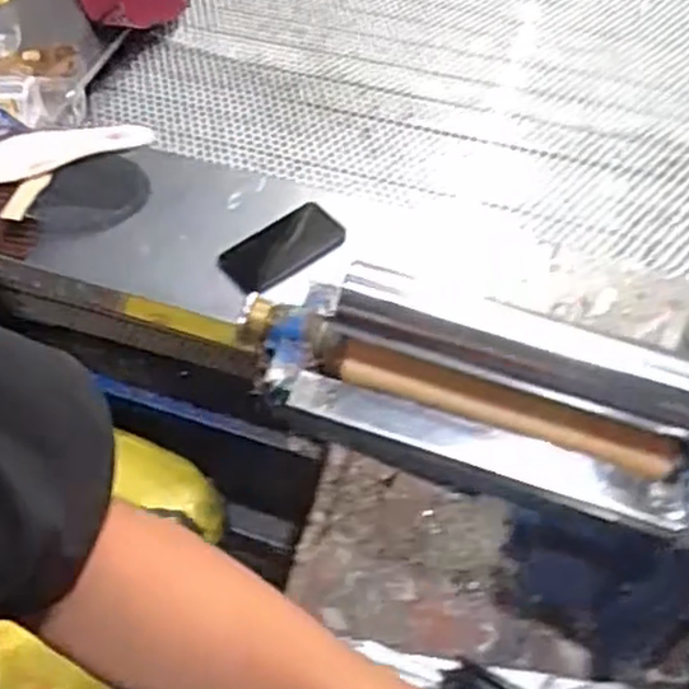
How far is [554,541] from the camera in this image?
0.721m

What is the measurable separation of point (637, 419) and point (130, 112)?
95.6cm

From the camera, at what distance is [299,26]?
1.397m

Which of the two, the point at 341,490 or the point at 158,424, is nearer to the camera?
the point at 341,490

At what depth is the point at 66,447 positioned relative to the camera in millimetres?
377

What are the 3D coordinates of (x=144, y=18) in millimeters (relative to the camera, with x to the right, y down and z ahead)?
(-340, -554, 1338)

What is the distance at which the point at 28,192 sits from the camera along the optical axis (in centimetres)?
104.4

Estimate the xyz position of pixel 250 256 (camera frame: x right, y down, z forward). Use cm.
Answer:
(-11.9, -11.1, 103.3)

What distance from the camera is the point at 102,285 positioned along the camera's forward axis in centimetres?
102.3

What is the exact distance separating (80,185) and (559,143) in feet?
2.307

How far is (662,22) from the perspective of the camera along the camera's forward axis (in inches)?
55.24

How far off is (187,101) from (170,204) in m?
0.270

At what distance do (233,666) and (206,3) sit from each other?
50.73 inches

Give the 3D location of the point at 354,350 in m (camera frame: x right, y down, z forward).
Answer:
(0.006, 0.003, 0.617)

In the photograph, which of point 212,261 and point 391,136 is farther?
point 391,136

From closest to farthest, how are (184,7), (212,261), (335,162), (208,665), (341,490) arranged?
(208,665), (341,490), (212,261), (335,162), (184,7)

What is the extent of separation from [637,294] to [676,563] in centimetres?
46.5

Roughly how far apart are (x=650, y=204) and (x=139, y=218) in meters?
0.714

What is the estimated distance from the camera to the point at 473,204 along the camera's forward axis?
116.9cm

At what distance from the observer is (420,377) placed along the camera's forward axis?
61.5 cm

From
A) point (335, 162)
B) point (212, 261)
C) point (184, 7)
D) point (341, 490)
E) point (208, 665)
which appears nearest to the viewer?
point (208, 665)

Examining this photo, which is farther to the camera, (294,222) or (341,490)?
(294,222)

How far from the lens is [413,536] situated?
2.734 feet
